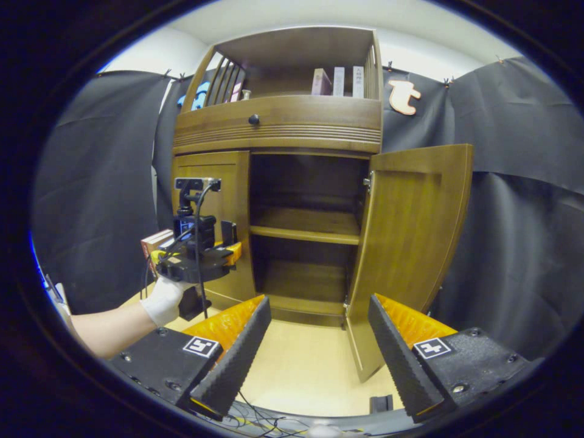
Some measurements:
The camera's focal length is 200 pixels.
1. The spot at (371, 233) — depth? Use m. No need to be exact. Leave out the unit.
0.37
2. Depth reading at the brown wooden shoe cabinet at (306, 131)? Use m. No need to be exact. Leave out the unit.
0.39
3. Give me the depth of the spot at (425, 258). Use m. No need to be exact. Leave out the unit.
0.16
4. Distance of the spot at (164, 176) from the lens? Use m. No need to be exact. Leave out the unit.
1.02
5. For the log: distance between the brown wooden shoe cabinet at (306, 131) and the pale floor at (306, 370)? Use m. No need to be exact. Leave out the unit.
0.69
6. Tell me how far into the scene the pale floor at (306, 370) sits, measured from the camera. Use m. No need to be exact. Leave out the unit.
0.38
